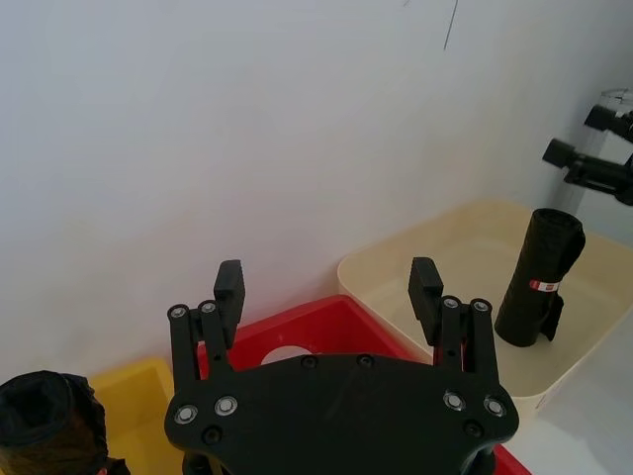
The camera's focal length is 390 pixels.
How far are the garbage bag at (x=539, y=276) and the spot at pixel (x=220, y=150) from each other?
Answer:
359 mm
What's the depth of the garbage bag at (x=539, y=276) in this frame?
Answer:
425 mm
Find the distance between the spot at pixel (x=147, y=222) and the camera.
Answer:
308 mm
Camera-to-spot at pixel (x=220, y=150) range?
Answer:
320 mm
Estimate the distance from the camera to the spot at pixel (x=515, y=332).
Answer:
476 mm
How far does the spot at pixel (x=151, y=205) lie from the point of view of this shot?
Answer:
304 mm
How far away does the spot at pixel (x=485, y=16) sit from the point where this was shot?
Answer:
441 mm
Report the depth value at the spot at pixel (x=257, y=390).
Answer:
104 mm
